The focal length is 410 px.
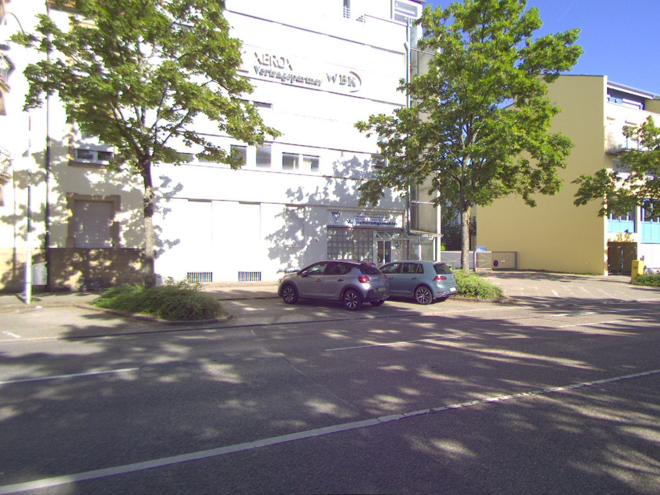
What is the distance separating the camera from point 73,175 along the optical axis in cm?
1735

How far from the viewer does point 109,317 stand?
10611 mm

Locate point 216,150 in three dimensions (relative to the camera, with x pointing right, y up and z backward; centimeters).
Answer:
(-338, 280, -1250)

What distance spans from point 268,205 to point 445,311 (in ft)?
37.2

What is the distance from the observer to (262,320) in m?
10.3

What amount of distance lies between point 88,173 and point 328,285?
11.7m

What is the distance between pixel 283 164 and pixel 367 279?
14800 millimetres

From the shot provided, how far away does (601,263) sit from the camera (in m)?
29.1

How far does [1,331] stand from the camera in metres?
9.03

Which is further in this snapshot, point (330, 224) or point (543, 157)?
point (330, 224)

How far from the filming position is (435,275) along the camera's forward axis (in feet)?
44.8

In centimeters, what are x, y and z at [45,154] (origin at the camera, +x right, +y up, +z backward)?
(-1121, 354, -1700)

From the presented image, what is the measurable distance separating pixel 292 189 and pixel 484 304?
11209 mm

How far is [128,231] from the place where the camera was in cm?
1804

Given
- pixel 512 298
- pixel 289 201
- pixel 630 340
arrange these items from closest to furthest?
pixel 630 340, pixel 512 298, pixel 289 201

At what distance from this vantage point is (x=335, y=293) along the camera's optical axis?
1268 centimetres

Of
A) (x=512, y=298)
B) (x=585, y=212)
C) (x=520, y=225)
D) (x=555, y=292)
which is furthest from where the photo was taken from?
(x=520, y=225)

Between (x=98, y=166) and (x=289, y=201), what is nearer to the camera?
(x=98, y=166)

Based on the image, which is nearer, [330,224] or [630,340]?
[630,340]

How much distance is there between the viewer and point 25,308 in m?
12.0

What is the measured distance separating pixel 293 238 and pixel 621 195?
18.5 metres

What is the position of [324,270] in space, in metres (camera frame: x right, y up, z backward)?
(-0.16, -0.71, -12.90)

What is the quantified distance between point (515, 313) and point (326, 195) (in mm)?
12405
